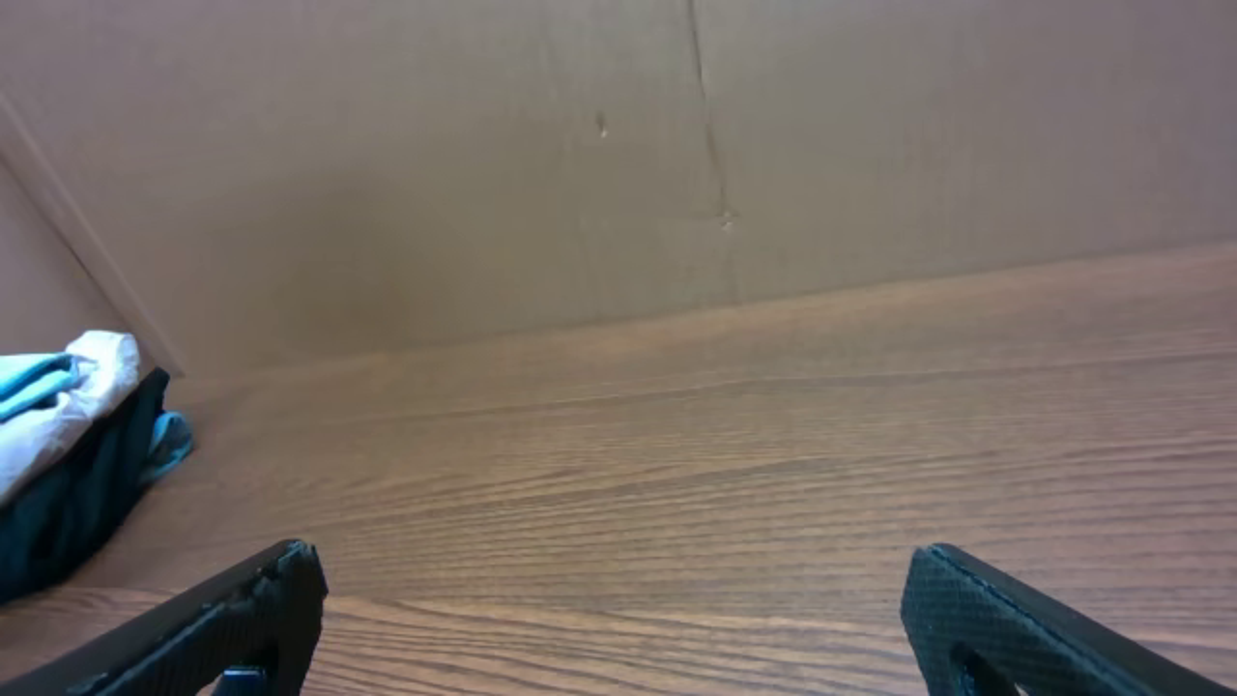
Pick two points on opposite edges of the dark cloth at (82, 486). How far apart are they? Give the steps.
Actual size: about 7.3 cm
Edge pixels: (59, 460), (117, 525)
Size in pixels = sqrt((117 - 59)^2 + (525 - 460)^2) = 87 px
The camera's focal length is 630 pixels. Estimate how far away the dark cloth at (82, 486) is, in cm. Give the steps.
Depth = focal length * actual size / size in pixels = 630 * 7.3 / 87 = 52.9 cm
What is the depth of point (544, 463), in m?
0.47
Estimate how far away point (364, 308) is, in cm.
76.7
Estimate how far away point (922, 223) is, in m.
0.56
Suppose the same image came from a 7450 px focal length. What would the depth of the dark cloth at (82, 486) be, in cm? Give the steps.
Depth = focal length * actual size / size in pixels = 7450 * 7.3 / 87 = 625.1 cm
